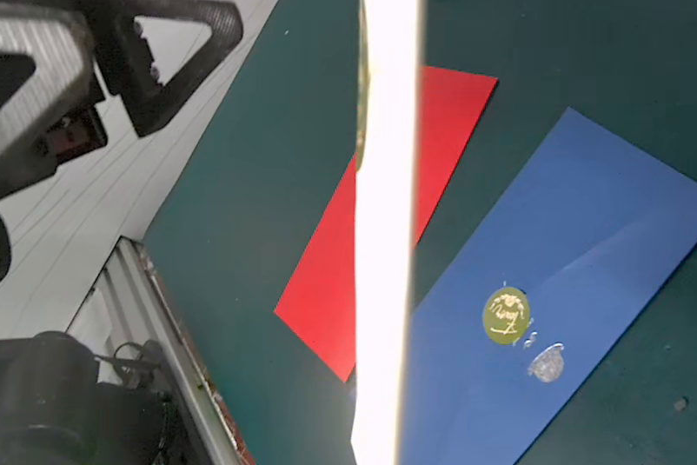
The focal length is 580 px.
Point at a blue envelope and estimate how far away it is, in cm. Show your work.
Position in the image: (598, 220)
Edges: (447, 269), (584, 379)
Size in pixels = √((584 − 447)² + (379 − 269)²) = 176 px
Real size ≈ 10.2 cm
Depth = focal length × real size / size in pixels = 580 × 10.2 / 176 = 33.6 cm
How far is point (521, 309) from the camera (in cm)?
32.1
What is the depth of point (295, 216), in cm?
50.5
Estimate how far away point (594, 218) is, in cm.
31.3
